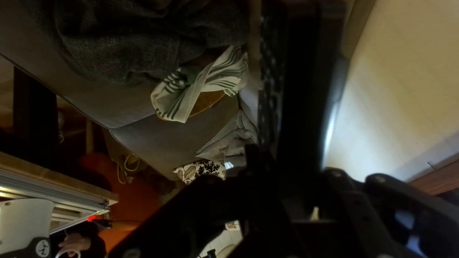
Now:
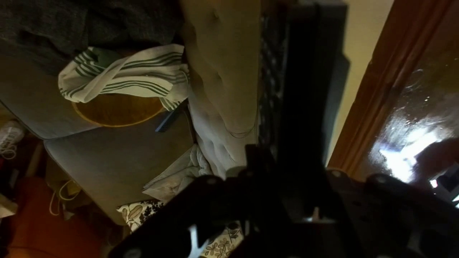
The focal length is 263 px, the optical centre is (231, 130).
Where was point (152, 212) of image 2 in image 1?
[205, 170]
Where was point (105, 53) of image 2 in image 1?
[191, 70]
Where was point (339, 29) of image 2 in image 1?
on the gripper
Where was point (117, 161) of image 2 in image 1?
[174, 135]
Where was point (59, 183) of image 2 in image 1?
[121, 157]
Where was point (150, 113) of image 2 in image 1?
[212, 100]
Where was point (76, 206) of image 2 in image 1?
[136, 172]
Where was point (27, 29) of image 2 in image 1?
[133, 71]
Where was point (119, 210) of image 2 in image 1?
[175, 171]
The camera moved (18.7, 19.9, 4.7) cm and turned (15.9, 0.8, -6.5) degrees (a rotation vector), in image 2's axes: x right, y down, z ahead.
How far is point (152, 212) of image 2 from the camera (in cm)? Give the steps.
In image 1: (205, 170)
Lens distortion: small
Corrected for the turn = (205, 170) rotated by (-15.9, -0.8, 6.5) degrees = (190, 246)
Shift in x = 190 - 152 = 38 px
Pixels from centre = 190 - 231 = -41 px
Depth = (focal length · move right - pixels from centre · move ahead) / shift = (263 · 18.7 - (-41) · 4.7) / 38 = (4918.1 - (-192.7)) / 38 = 5110.8 / 38 = 134.5 cm
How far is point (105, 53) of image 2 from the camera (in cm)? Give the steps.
In image 1: (191, 70)
Lens distortion: small
Corrected for the turn = (191, 70) rotated by (-15.9, -0.8, 6.5) degrees = (191, 140)
Shift in y = 140 - 53 = 87 px
Pixels from centre = 140 - 130 = 10 px
Depth = (focal length · move down - pixels from centre · move ahead) / shift = (263 · 19.9 - 10 · 4.7) / 87 = (5233.7 - 47) / 87 = 5186.7 / 87 = 59.6 cm
